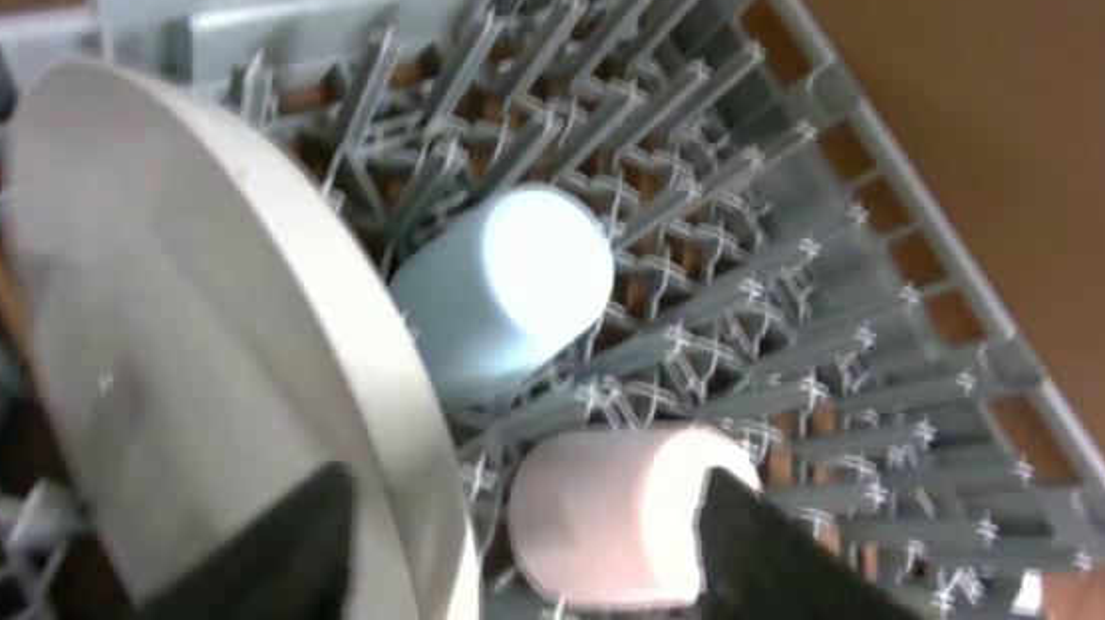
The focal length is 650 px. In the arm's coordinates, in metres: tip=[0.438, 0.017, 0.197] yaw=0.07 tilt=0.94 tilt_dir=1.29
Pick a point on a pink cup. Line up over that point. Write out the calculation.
Pink cup: at (617, 499)
Spot straight below the gripper: (315, 533)
Error right in the picture ≈ 0.088 m
Error up in the picture ≈ 0.011 m
Picture right, in the arm's axes = (cos(yaw), sin(yaw)) = (cos(0.07), sin(0.07)) = (0.998, 0.070)
Picture up, in the arm's axes = (-sin(yaw), cos(yaw)) = (-0.070, 0.998)
Move = error right × picture right + error up × picture up = 0.088 × (0.998, 0.070) + 0.011 × (-0.070, 0.998) = (0.087, 0.017) m
Target = tip + move = (0.438, 0.017) + (0.087, 0.017) = (0.525, 0.034) m
Length of the move = √(0.087² + 0.017²) = 0.089 m
Lined up before the move (within 0.02 m)? 0.089 ≥ 0.02, so no
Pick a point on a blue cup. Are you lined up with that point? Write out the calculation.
Blue cup: at (495, 283)
Spot straight below the gripper: (315, 533)
Error right in the picture ≈ 0.035 m
Error up in the picture ≈ 0.078 m
Picture right, in the arm's axes = (cos(yaw), sin(yaw)) = (cos(0.07), sin(0.07)) = (0.998, 0.070)
Picture up, in the arm's axes = (-sin(yaw), cos(yaw)) = (-0.070, 0.998)
Move = error right × picture right + error up × picture up = 0.035 × (0.998, 0.070) + 0.078 × (-0.070, 0.998) = (0.029, 0.080) m
Target = tip + move = (0.438, 0.017) + (0.029, 0.080) = (0.467, 0.097) m
Length of the move = √(0.029² + 0.080²) = 0.085 m
Lined up (within 0.02 m)? 0.085 ≥ 0.02, so no
